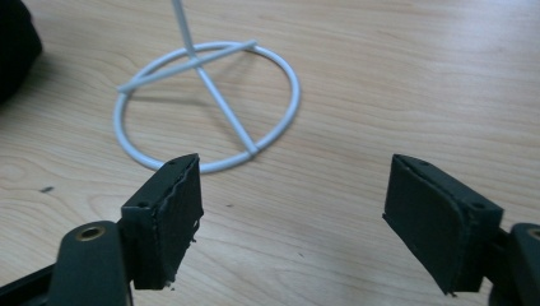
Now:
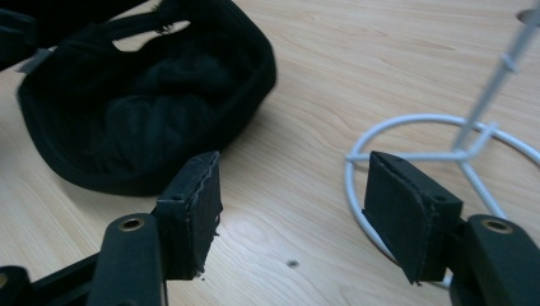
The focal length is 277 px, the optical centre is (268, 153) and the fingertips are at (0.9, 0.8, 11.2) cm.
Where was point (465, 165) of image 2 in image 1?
[200, 70]
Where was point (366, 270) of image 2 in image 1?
[116, 178]
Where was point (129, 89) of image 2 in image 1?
out of view
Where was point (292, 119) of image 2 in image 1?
[79, 67]
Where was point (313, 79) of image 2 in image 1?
[103, 29]
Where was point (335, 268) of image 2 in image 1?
[88, 183]
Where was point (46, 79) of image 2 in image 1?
out of view
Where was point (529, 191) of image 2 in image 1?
[270, 89]
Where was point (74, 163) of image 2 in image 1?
out of view
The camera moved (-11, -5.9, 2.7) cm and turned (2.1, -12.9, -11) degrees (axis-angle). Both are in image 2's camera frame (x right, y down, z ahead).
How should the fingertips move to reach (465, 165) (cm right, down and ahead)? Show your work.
Match in image 1: (200, 70)
Lens distortion: small
Without the rotation = (200, 70) rotated by (-2.1, 12.9, 11) degrees = (279, 77)
Disparity in x = 279 - 465 = -186 px
Pixels from centre = 279 - 268 = 11 px
Depth = (focal length × move right - pixels from centre × move ahead) / disparity = (277 × (-11) - 11 × 2.7) / (-186) = (-3047 - 29.7) / (-186) = -3076.7 / (-186) = 16.5 cm
Right of the camera = (x - centre x) × depth / focal length = (465 - 268) × 16.5 / 277 = 11.7 cm
Down from the camera = (y - centre y) × depth / focal length = (165 - 153) × 16.5 / 277 = 0.7 cm
Offset = (right, down, depth) - fingertips = (11.7, 0.7, 16.5) - (0.9, 0.8, 11.2) = (10.8, -0.1, 5.3) cm
Between the fingers? no
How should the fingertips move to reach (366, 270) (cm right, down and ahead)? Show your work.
Match in image 1: (116, 178)
Lens distortion: small
Without the rotation = (116, 178) rotated by (-2.1, 12.9, 11) degrees = (186, 164)
Disparity in x = 186 - 366 = -180 px
Pixels from centre = 186 - 268 = -82 px
Depth = (focal length × move right - pixels from centre × move ahead) / disparity = (277 × (-11) - (-82) × 2.7) / (-180) = (-3047 - (-221.4)) / (-180) = -2825.6 / (-180) = 15.7 cm
Right of the camera = (x - centre x) × depth / focal length = (366 - 268) × 15.7 / 277 = 5.6 cm
Down from the camera = (y - centre y) × depth / focal length = (270 - 153) × 15.7 / 277 = 6.6 cm
Offset = (right, down, depth) - fingertips = (5.6, 6.6, 15.7) - (0.9, 0.8, 11.2) = (4.7, 5.8, 4.5) cm
Between the fingers? no
